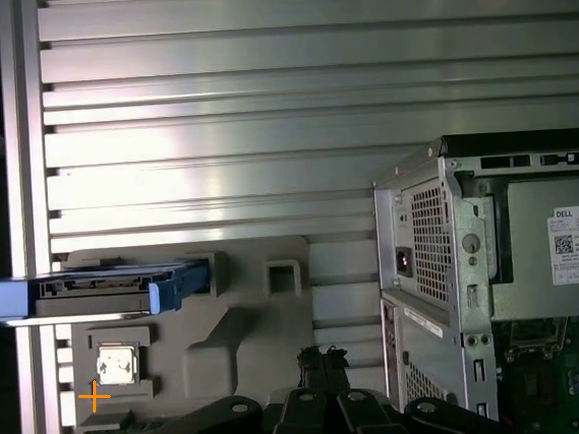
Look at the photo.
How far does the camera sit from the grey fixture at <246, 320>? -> Around 36.2 cm.
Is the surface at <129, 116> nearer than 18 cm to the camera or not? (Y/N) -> N
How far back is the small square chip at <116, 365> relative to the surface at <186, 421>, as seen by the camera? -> by 24.7 cm
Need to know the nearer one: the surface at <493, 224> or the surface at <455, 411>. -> The surface at <455, 411> is closer to the camera.
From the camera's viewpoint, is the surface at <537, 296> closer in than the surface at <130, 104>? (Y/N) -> Y
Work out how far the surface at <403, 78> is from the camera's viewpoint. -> Close to 37.9 cm.
